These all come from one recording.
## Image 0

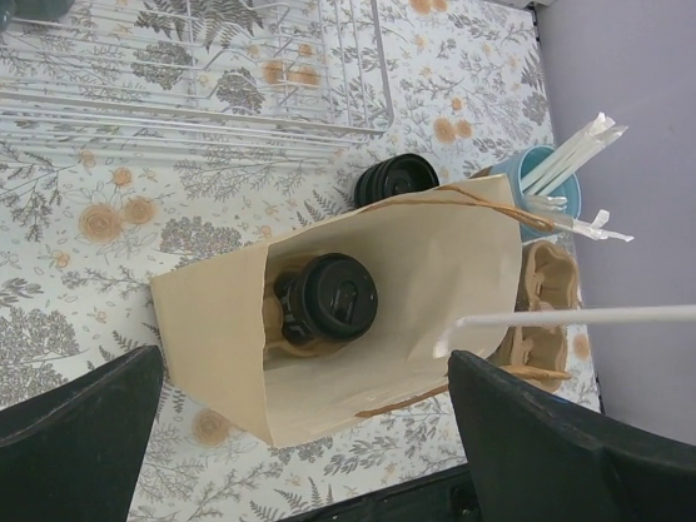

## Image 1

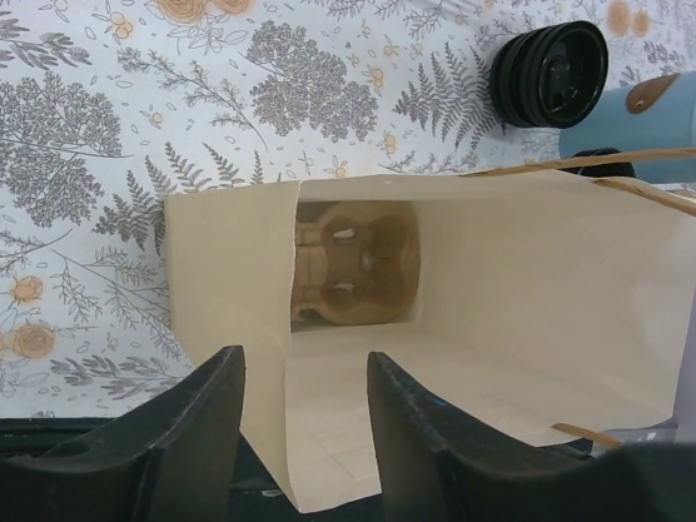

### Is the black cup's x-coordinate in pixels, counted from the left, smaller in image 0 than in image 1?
Yes

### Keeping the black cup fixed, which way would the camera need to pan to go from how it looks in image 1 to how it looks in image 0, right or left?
Right

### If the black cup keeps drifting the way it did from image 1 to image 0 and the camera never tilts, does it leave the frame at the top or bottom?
Bottom

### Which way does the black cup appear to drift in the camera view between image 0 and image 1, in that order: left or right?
Right

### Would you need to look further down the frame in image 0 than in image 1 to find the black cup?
Yes

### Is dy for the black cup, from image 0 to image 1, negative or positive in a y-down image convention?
Negative

